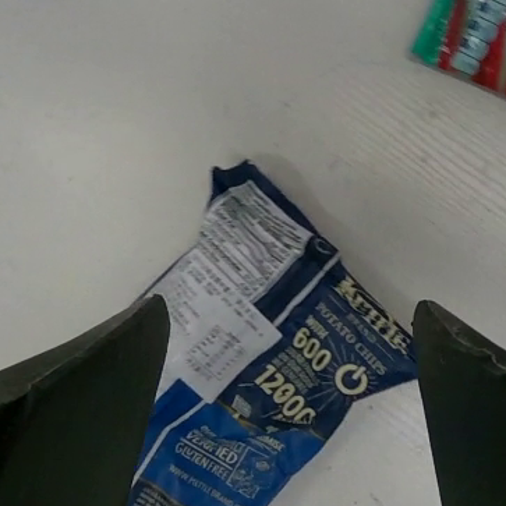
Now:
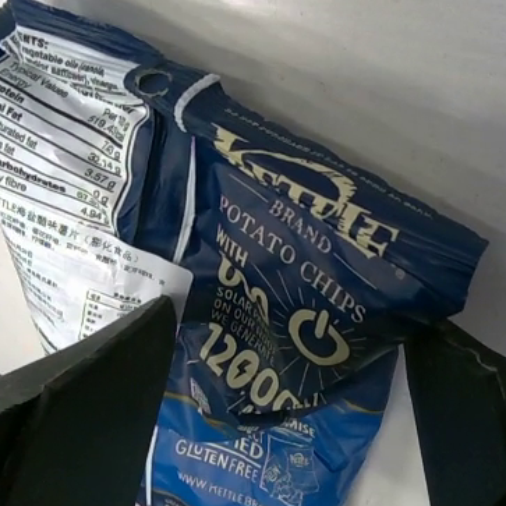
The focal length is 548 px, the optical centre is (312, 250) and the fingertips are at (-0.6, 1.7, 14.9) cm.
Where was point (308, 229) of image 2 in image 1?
[365, 330]
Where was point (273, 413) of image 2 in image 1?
[291, 422]
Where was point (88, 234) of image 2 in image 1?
[237, 297]
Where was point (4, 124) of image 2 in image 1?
[223, 227]
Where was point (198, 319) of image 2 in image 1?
[263, 361]
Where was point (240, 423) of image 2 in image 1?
[269, 424]
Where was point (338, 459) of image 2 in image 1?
[288, 467]
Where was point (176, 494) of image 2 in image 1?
[158, 483]
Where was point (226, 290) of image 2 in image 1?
[292, 349]
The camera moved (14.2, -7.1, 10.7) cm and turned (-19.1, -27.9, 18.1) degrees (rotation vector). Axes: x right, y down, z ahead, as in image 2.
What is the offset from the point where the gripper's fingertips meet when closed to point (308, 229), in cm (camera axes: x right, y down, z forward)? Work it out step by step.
Same point in image 1: (365, 330)
Lens distortion: small
Corrected for the turn = (365, 330) rotated by (19.1, 27.9, -18.1) degrees = (671, 67)
Disparity in x = 671 - 308 = 363 px
Pixels from centre = 671 - 312 = 359 px
Depth = (focal length · move right - pixels from centre · move ahead) / disparity = (548 · 14.2 - 359 · 10.7) / 363 = (7781.6 - 3841.3) / 363 = 3940.3 / 363 = 10.9 cm
Right of the camera = (x - centre x) · depth / focal length = (308 - 312) · 10.9 / 548 = -0.1 cm
Down from the camera = (y - centre y) · depth / focal length = (229 - 250) · 10.9 / 548 = -0.4 cm
Offset = (right, down, depth) - fingertips = (-0.1, -0.4, 10.9) - (-0.6, 1.7, 14.9) = (0.5, -2.1, -4.0) cm
Between the fingers? no
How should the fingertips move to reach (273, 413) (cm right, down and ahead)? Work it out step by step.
Same point in image 1: (291, 422)
Lens distortion: small
Corrected for the turn = (291, 422) rotated by (19.1, 27.9, -18.1) degrees = (599, 195)
Disparity in x = 599 - 273 = 326 px
Pixels from centre = 599 - 312 = 287 px
Depth = (focal length · move right - pixels from centre · move ahead) / disparity = (548 · 14.2 - 287 · 10.7) / 326 = (7781.6 - 3070.9) / 326 = 4710.7 / 326 = 14.4 cm
Right of the camera = (x - centre x) · depth / focal length = (273 - 312) · 14.4 / 548 = -1.0 cm
Down from the camera = (y - centre y) · depth / focal length = (413 - 250) · 14.4 / 548 = 4.3 cm
Offset = (right, down, depth) - fingertips = (-1.0, 4.3, 14.4) - (-0.6, 1.7, 14.9) = (-0.4, 2.6, -0.5) cm
Between the fingers? maybe
